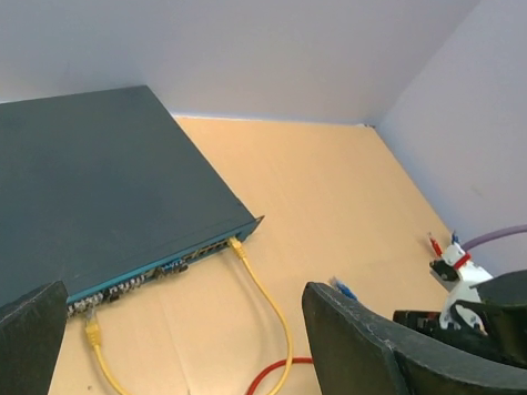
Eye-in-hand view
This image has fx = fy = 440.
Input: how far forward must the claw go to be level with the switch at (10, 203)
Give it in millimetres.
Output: 245 millimetres in the pointing direction.
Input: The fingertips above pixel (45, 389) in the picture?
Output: Yes.
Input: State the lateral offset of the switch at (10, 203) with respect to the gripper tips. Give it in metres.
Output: Roughly 0.199 metres left.
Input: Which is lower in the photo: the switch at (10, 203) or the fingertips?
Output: The fingertips are lower in the photo.
